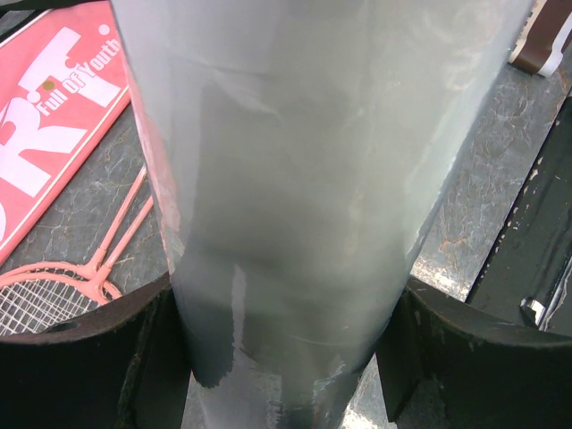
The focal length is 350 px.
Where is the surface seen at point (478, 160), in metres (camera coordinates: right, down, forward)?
(0.188, -0.055, 0.349)

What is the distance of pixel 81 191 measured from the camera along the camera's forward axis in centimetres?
36.0

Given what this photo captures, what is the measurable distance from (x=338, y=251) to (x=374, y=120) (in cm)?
2.7

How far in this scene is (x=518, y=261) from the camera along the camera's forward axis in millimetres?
324

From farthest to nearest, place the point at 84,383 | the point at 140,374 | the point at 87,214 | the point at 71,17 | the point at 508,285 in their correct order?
the point at 71,17, the point at 87,214, the point at 508,285, the point at 140,374, the point at 84,383

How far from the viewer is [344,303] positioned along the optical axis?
80 millimetres

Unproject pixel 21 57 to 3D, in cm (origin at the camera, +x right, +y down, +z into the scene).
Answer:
(-29.9, -17.5, 38.4)

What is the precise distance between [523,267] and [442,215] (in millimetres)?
85

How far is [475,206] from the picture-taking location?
338 mm

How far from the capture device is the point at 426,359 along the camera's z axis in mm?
83

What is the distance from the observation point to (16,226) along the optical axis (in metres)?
0.340

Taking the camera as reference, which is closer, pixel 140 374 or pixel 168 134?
pixel 168 134

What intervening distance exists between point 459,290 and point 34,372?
336mm

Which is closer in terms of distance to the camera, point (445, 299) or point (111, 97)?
point (445, 299)

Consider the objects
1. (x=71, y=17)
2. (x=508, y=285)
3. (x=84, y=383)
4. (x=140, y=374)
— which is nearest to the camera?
(x=84, y=383)

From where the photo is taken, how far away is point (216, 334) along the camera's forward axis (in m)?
0.090

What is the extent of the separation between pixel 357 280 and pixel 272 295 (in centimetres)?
1.9

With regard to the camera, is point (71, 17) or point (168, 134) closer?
point (168, 134)

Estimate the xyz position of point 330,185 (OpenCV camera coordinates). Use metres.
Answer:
(0.007, -0.005, 0.060)

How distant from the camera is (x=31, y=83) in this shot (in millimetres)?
374

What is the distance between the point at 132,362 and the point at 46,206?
1.138 feet

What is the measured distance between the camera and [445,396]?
0.246 feet

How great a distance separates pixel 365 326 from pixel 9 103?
1.479ft
